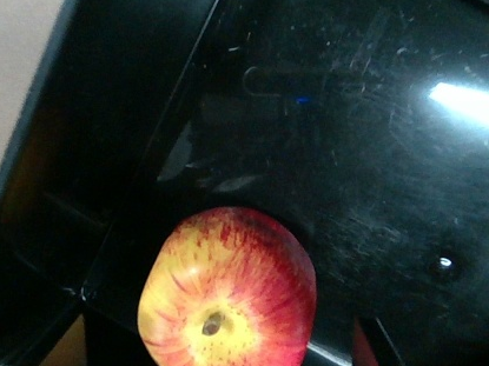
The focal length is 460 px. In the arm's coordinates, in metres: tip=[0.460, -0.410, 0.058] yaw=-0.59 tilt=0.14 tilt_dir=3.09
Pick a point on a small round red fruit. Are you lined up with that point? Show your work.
Small round red fruit: pixel (229, 295)
Spot straight below the gripper: (219, 344)
Offset right in the image ~ 0.005 m
Offset up in the image ~ 0.021 m
Image right, in the arm's axes = (cos(yaw), sin(yaw)) = (cos(-0.59), sin(-0.59)) = (0.831, -0.556)
Image up, in the arm's axes = (-sin(yaw), cos(yaw)) = (0.556, 0.831)
Move = offset right * image right + offset up * image up = 0.005 * (0.831, -0.556) + 0.021 * (0.556, 0.831) = (0.016, 0.015) m
Target = tip + move = (0.460, -0.410) + (0.016, 0.015) = (0.476, -0.395) m
Distance to move = sqrt(0.016**2 + 0.015**2) = 0.022 m
Lined up (within 0.02 m)? 0.022 >= 0.02, so no
